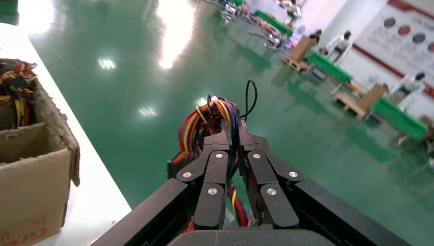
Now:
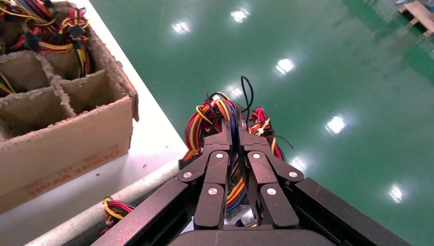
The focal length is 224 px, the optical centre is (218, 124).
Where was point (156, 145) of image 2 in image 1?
[100, 221]
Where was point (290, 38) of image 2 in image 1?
[249, 119]
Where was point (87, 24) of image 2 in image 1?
[34, 78]
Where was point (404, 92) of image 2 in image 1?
[355, 165]
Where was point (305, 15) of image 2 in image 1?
[259, 101]
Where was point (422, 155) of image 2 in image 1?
[387, 226]
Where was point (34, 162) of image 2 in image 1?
out of view
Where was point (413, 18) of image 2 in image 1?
[345, 105]
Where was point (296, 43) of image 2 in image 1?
[254, 124]
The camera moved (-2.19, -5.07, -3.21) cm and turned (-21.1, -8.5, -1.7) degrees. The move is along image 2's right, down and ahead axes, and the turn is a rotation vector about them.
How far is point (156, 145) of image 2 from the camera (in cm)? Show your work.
In image 1: (100, 221)
Lens distortion: small
With the camera's turn undone = (100, 221) rotated by (21.1, 8.5, 1.7) degrees = (146, 128)
Shift in y = 128 - 145 = -17 px
Pixels from centre = 128 - 124 = 4 px
Depth = (focal length · move down - pixels from centre · move ahead) / shift = (224 · (-5.07) - 4 · (-3.21)) / (-17) = (-1135.68 - (-12.84)) / (-17) = -1122.84 / (-17) = 66.0 cm
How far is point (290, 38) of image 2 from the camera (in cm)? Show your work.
In image 1: (249, 119)
Lens distortion: small
With the camera's turn undone = (249, 119) rotated by (21.1, 8.5, 1.7) degrees = (290, 32)
Shift in y = 32 - 38 = -6 px, too small to triangulate
Depth by eye ≈ 252.5 cm
